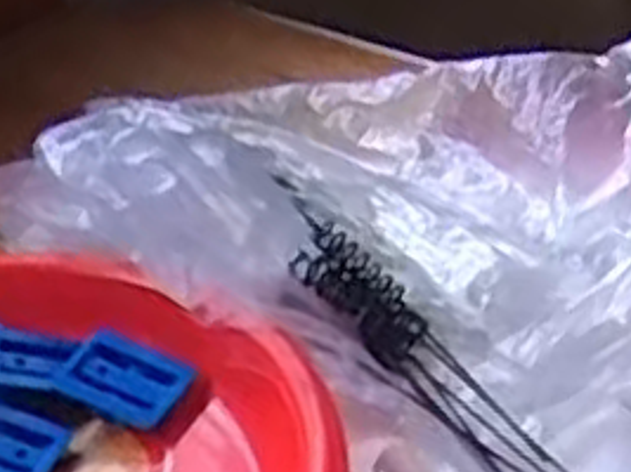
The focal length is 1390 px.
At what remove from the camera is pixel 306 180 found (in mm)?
632

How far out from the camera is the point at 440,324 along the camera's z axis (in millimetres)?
566

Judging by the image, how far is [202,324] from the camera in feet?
1.865

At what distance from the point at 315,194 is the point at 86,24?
0.306 m

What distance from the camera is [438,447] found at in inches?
20.58

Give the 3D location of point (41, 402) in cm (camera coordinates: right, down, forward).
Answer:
(-10.1, 6.3, 56.7)

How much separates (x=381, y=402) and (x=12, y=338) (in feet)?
0.514

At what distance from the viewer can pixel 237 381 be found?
1.829 ft

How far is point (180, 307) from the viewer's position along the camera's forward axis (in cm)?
57.1

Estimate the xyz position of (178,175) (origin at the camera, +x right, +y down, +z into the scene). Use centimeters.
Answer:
(-4.8, -2.2, 52.2)

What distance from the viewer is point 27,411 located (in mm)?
562

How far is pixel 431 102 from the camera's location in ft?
2.054

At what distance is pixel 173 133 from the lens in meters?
0.522

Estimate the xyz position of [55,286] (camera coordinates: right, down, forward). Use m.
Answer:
(-0.104, 0.020, 0.607)
